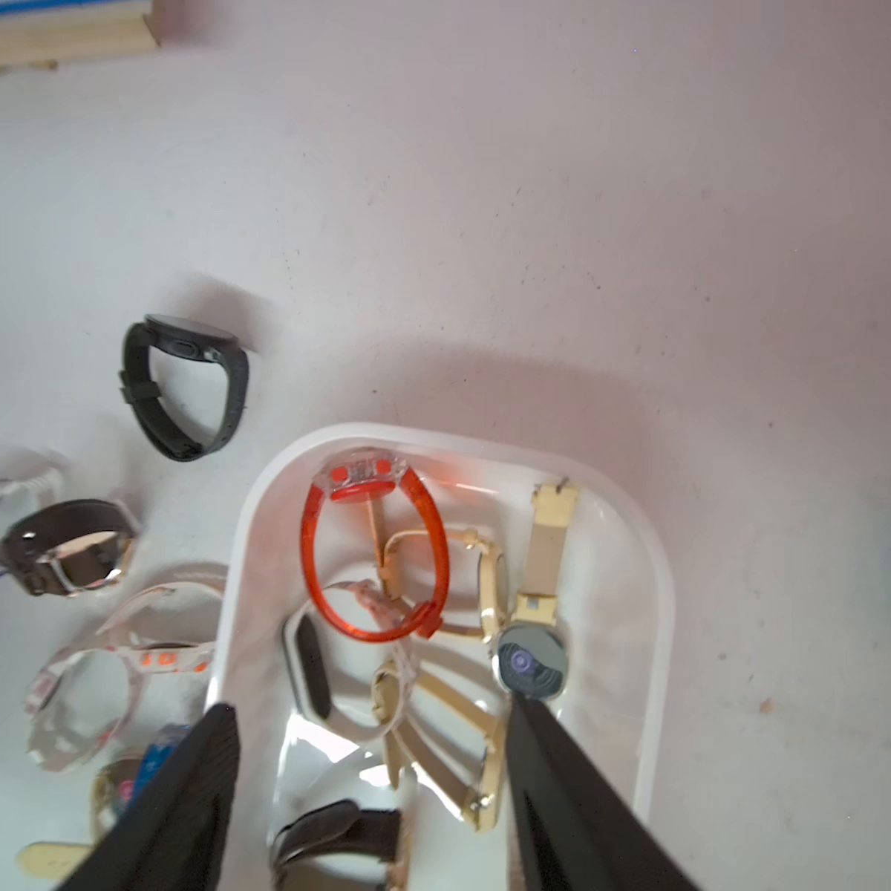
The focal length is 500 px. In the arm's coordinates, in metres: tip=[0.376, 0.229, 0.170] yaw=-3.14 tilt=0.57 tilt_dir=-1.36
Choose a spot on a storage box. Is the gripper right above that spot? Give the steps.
Storage box: pixel (658, 588)
Going straight down, the gripper lands at: (424, 584)
Gap right in the image ≈ 0.086 m
Gap up in the image ≈ 0.011 m
Image right, in the arm's axes = (cos(yaw), sin(yaw)) = (cos(-3.14), sin(-3.14)) = (-1.000, -0.002)
Image up, in the arm's axes = (-sin(yaw), cos(yaw)) = (0.002, -1.000)
Move = gap right * image right + gap up * image up = 0.086 * (-1.000, -0.002) + 0.011 * (0.002, -1.000) = (-0.086, -0.011) m
Target = tip + move = (0.376, 0.229) + (-0.086, -0.011) = (0.290, 0.218) m
Length of the move = sqrt((-0.086)^2 + (-0.011)^2) = 0.087 m
Lined up (within 0.02 m)? 0.087 >= 0.02, so no
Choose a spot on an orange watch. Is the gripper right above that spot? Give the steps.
Orange watch: pixel (361, 473)
Going straight down, the gripper lands at: (424, 584)
Gap right in the image ≈ -0.024 m
Gap up in the image ≈ 0.050 m
Image right, in the arm's axes = (cos(yaw), sin(yaw)) = (cos(-3.14), sin(-3.14)) = (-1.000, -0.002)
Image up, in the arm's axes = (-sin(yaw), cos(yaw)) = (0.002, -1.000)
Move = gap right * image right + gap up * image up = -0.024 * (-1.000, -0.002) + 0.050 * (0.002, -1.000) = (0.024, -0.050) m
Target = tip + move = (0.376, 0.229) + (0.024, -0.050) = (0.400, 0.179) m
Length of the move = sqrt(0.024^2 + (-0.050)^2) = 0.055 m
Lined up (within 0.02 m)? 0.055 >= 0.02, so no
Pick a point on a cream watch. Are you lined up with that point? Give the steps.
Cream watch: pixel (491, 573)
Going straight down, the gripper lands at: (424, 584)
Gap right in the image ≈ 0.031 m
Gap up in the image ≈ 0.010 m
Image right, in the arm's axes = (cos(yaw), sin(yaw)) = (cos(-3.14), sin(-3.14)) = (-1.000, -0.002)
Image up, in the arm's axes = (-sin(yaw), cos(yaw)) = (0.002, -1.000)
Move = gap right * image right + gap up * image up = 0.031 * (-1.000, -0.002) + 0.010 * (0.002, -1.000) = (-0.031, -0.010) m
Target = tip + move = (0.376, 0.229) + (-0.031, -0.010) = (0.345, 0.219) m
Length of the move = sqrt((-0.031)^2 + (-0.010)^2) = 0.033 m
Lined up (within 0.02 m)? 0.033 >= 0.02, so no
